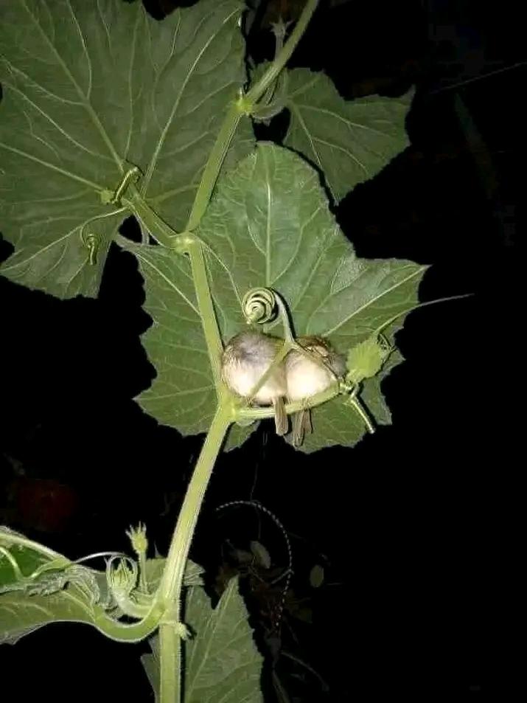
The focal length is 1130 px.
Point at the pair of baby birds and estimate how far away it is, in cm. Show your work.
Location: (284, 377)
Endpoints: (223, 358), (326, 387)
Size in the image = sqrt((326 - 223)^2 + (387 - 358)^2) = 107 px
Physical size ≈ 7.6 cm
Depth = focal length * physical size / size in the image = 1130 * 7.6 / 107 = 80.3 cm
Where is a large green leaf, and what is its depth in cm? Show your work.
Location: (281, 259)
Endpoints: (142, 405), (337, 226)
Size in the image = sqrt((337 - 142)^2 + (405 - 226)^2) = 265 px
Physical size ≈ 19.5 cm
Depth = focal length * physical size / size in the image = 1130 * 19.5 / 265 = 83.2 cm
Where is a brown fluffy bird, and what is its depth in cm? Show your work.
Location: (310, 378)
Endpoints: (294, 445), (320, 338)
Size in the image = sqrt((320 - 294)^2 + (445 - 338)^2) = 110 px
Physical size ≈ 7.8 cm
Depth = focal length * physical size / size in the image = 1130 * 7.8 / 110 = 80.1 cm
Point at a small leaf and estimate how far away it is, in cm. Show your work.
Location: (343, 129)
Endpoints: (287, 97), (393, 157)
Size in the image = sqrt((393 - 287)^2 + (157 - 97)^2) = 122 px
Physical size ≈ 10.5 cm
Depth = focal length * physical size / size in the image = 1130 * 10.5 / 122 = 97.3 cm
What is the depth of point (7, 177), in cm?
91.5
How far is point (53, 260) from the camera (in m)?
0.96
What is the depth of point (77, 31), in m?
0.86
